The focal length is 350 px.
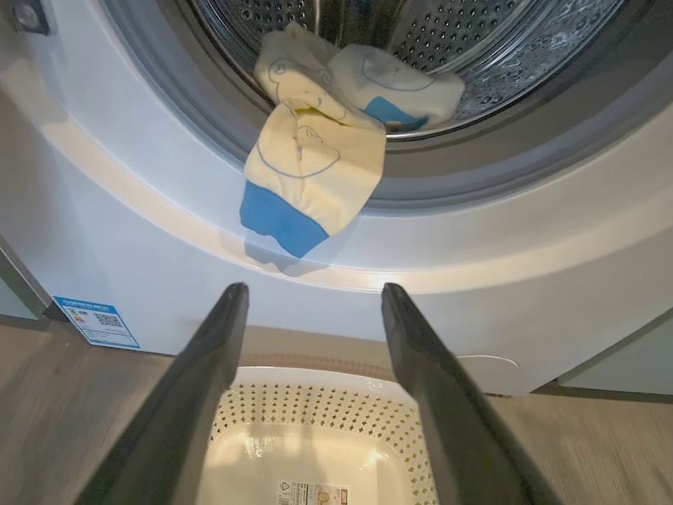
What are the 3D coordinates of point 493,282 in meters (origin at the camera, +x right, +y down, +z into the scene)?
(0.129, 0.025, 0.290)

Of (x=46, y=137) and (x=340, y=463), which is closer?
(x=46, y=137)

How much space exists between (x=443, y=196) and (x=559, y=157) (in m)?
0.073

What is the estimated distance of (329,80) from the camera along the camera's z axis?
277 millimetres

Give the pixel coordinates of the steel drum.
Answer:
[458,34]

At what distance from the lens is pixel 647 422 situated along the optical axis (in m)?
0.534

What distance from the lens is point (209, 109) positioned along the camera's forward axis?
20.5cm

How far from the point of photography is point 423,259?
296 millimetres

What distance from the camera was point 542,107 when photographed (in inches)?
9.20

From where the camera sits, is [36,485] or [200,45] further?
[36,485]

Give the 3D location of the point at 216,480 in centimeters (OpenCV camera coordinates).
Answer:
(-13.6, 26.1, 38.3)

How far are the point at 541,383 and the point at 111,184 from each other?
0.521 metres

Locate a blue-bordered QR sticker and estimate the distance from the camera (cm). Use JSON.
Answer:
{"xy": [95, 322], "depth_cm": 38.4}

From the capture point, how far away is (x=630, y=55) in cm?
19.2

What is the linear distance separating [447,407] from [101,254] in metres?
0.315

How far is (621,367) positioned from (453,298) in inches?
10.47

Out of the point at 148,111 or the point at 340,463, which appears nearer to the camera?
the point at 148,111

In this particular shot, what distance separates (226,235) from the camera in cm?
27.8

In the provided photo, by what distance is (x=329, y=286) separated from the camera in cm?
30.6
